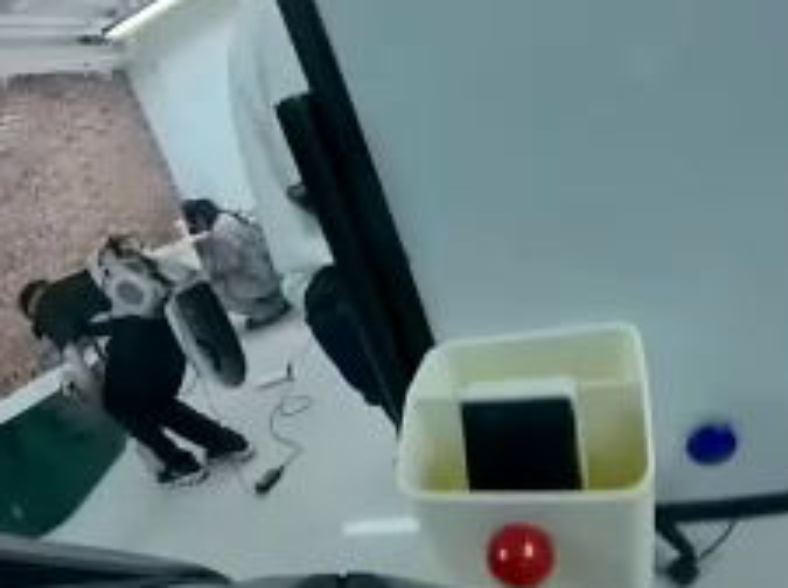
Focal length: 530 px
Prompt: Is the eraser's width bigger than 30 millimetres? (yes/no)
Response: yes

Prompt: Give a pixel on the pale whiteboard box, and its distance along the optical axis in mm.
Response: (604, 537), 208 millimetres

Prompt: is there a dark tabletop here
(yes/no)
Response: no

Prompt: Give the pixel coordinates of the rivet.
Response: not found

